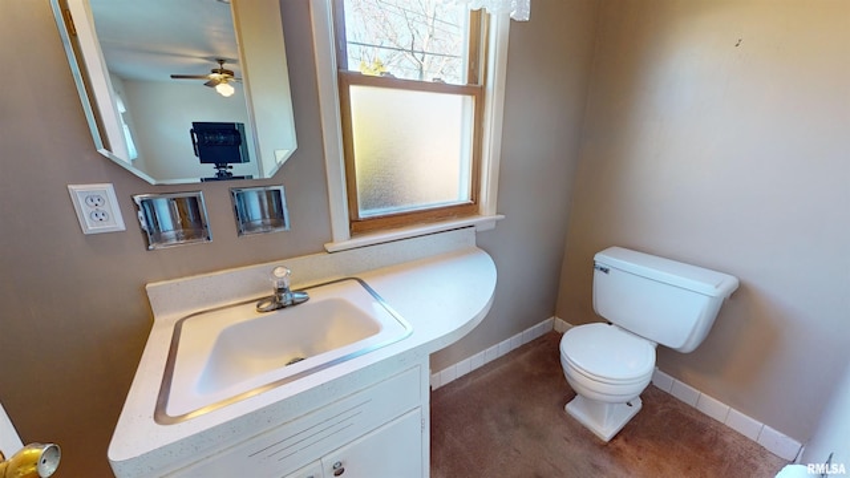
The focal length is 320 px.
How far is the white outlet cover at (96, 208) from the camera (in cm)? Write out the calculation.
Edge pixels: (89, 184), (103, 233)
True size ≈ 13.5 cm
Apparent size = √((103 − 89)² + (233 − 184)²) = 51 px
Depth = focal length × true size / apparent size = 320 × 13.5 / 51 = 84.7 cm
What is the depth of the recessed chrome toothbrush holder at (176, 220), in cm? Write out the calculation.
Edge pixels: (139, 223), (207, 213)
True size ≈ 20.3 cm
Apparent size = √((207 − 139)² + (223 − 213)²) = 69 px
Depth = focal length × true size / apparent size = 320 × 20.3 / 69 = 94.1 cm
